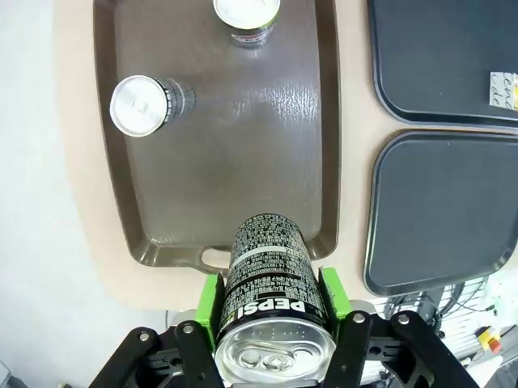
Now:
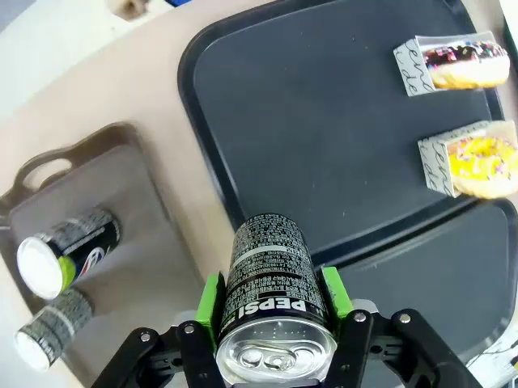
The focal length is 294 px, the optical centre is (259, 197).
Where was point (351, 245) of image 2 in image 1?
[439, 119]
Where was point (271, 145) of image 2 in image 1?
[410, 24]
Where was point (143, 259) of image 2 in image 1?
[279, 67]
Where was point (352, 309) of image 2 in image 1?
on the gripper
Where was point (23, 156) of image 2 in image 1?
out of view
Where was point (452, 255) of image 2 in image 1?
[493, 165]
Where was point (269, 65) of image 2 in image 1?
out of view
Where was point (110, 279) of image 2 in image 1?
[230, 79]
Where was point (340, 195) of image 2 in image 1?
[442, 78]
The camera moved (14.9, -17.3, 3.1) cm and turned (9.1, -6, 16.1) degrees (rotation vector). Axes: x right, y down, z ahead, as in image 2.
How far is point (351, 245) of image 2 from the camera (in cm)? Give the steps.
In image 1: (439, 119)
Lens distortion: too large to triangulate
Depth ≈ 29.8 cm
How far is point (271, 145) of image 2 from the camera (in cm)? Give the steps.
In image 1: (410, 24)
Lens distortion: too large to triangulate
Depth ≈ 27.9 cm
